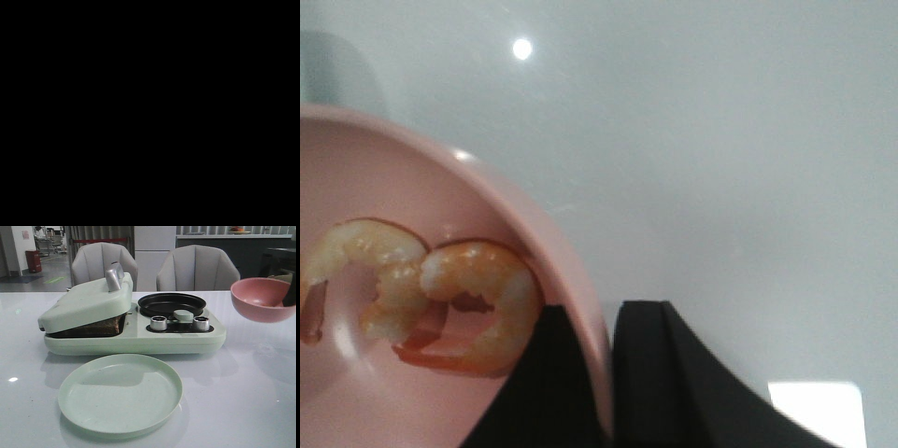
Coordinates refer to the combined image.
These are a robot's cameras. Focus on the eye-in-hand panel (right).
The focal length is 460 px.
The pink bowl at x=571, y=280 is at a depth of 0.17 m.
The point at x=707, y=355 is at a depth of 0.09 m.
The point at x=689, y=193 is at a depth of 0.21 m.
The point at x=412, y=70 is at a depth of 0.25 m.
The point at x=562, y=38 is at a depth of 0.23 m.
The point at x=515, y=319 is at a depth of 0.14 m.
